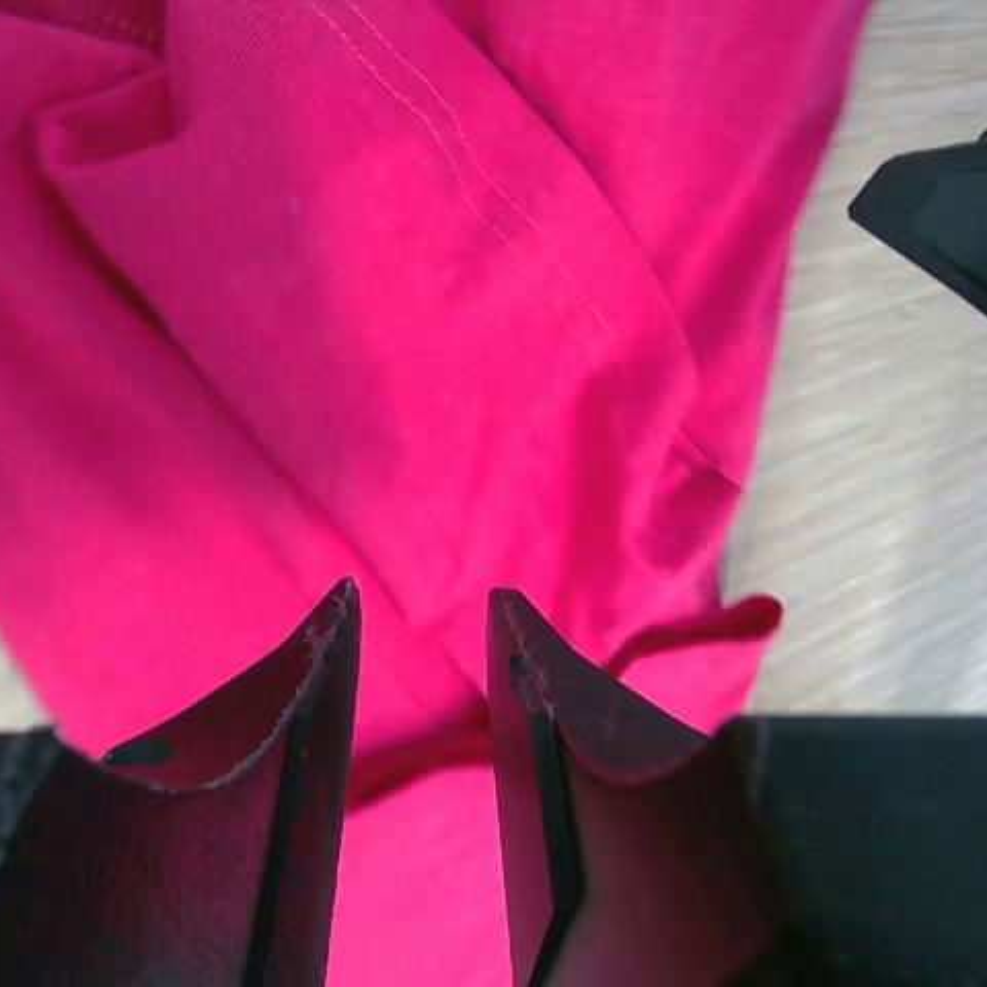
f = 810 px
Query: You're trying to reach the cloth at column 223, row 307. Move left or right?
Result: left
